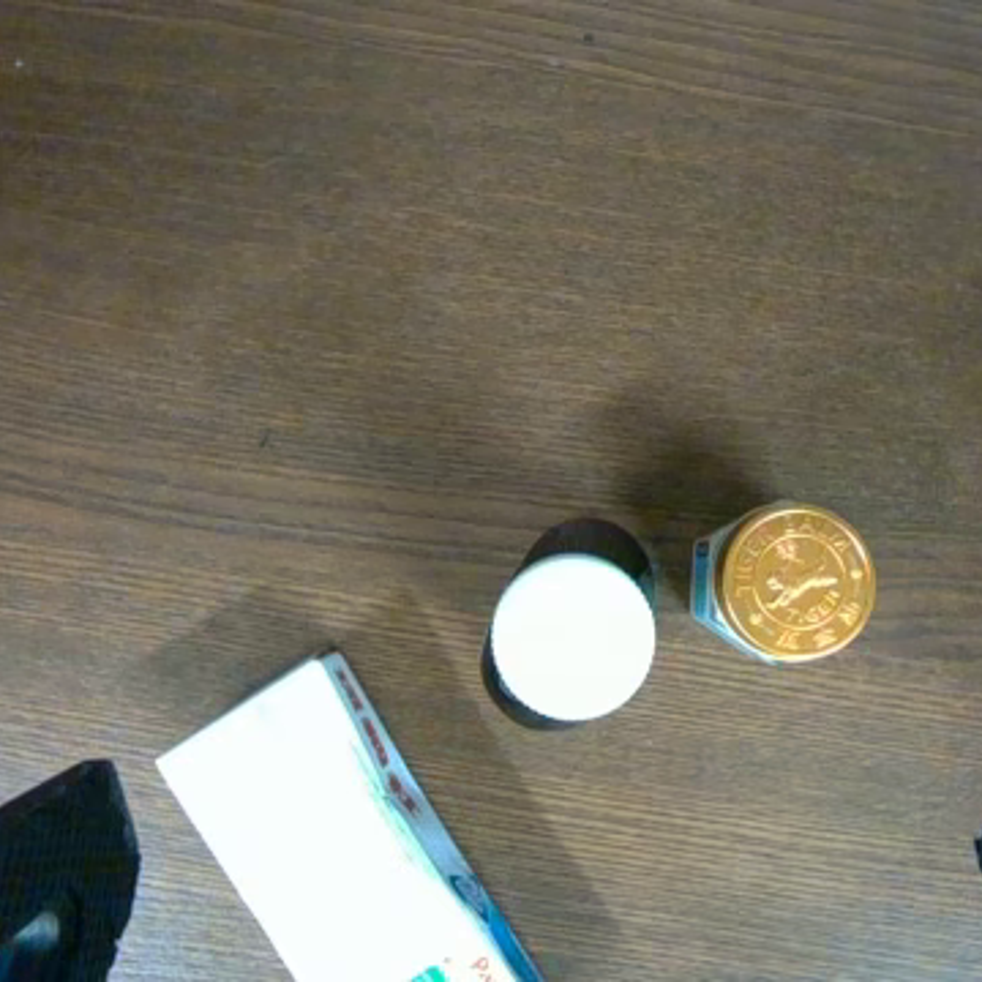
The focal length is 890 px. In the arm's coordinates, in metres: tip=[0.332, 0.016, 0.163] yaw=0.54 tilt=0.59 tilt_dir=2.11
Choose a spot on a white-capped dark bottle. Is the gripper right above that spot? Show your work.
White-capped dark bottle: at (571, 636)
Where the gripper would land: (562, 726)
Gap right in the image ≈ 0.002 m
Gap up in the image ≈ 0.016 m
Image right, in the arm's axes = (cos(yaw), sin(yaw)) = (cos(0.54), sin(0.54)) = (0.858, 0.514)
Image up, in the arm's axes = (-sin(yaw), cos(yaw)) = (-0.514, 0.858)
Move = gap right × image right + gap up × image up = 0.002 × (0.858, 0.514) + 0.016 × (-0.514, 0.858) = (-0.007, 0.015) m
Goal = tip + move = (0.332, 0.016) + (-0.007, 0.015) = (0.325, 0.031) m
Length of the move = √((-0.007)² + 0.015²) = 0.017 m
Lined up (within 0.02 m)? 0.017 < 0.02, so yes
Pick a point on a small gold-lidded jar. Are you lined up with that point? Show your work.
Small gold-lidded jar: at (784, 579)
Where the gripper would land: (562, 726)
Gap right in the image ≈ 0.055 m
Gap up in the image ≈ 0.029 m
Image right, in the arm's axes = (cos(yaw), sin(yaw)) = (cos(0.54), sin(0.54)) = (0.858, 0.514)
Image up, in the arm's axes = (-sin(yaw), cos(yaw)) = (-0.514, 0.858)
Move = gap right × image right + gap up × image up = 0.055 × (0.858, 0.514) + 0.029 × (-0.514, 0.858) = (0.032, 0.053) m
Goal = tip + move = (0.332, 0.016) + (0.032, 0.053) = (0.364, 0.069) m
Length of the move = √(0.032² + 0.053²) = 0.062 m
Lined up (within 0.02 m)? 0.062 ≥ 0.02, so no
